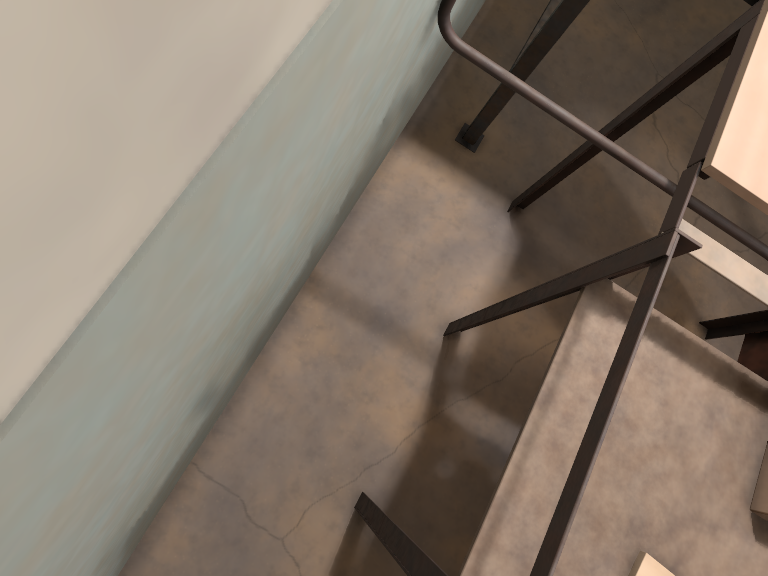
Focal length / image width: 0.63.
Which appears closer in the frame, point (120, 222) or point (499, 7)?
point (120, 222)

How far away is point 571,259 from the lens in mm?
1424

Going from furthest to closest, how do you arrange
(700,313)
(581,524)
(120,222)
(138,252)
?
(700,313)
(581,524)
(138,252)
(120,222)

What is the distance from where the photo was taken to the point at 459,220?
137.0 cm

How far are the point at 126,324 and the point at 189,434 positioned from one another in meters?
0.59

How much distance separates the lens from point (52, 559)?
36.7 centimetres

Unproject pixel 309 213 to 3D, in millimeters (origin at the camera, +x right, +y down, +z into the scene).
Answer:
(-90, -90, 592)

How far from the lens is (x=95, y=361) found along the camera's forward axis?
0.22 meters

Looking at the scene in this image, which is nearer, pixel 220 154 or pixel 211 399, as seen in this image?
pixel 220 154

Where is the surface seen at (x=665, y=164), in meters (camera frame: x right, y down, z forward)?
(0.909, -0.399, 1.581)

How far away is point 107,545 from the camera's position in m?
0.61

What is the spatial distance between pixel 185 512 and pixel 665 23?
211.1cm

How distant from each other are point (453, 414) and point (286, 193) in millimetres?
970

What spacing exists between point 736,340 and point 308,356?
1294mm

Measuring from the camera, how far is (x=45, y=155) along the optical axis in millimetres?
123

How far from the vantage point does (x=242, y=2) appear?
16.9cm

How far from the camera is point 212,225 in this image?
0.873 ft

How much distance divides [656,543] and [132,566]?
99.2cm

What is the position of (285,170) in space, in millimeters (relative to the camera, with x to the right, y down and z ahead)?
(-71, -84, 351)

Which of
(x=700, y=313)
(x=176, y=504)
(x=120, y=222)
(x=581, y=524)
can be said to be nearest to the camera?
(x=120, y=222)

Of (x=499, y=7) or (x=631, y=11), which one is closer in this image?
(x=499, y=7)

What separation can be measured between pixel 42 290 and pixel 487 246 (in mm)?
1285

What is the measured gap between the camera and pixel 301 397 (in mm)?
1172
